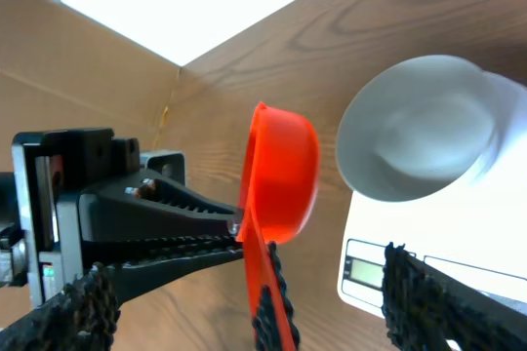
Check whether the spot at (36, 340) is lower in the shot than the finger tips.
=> Yes.
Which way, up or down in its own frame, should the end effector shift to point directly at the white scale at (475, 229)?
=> Down.
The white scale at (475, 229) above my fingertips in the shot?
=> Yes.
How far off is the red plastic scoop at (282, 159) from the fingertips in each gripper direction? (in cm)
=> Right: 1.8 cm / up: 2.4 cm / forward: 4.5 cm.
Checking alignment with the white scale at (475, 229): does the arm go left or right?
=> Right.
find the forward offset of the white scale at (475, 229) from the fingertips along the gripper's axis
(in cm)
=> About 12.5 cm.
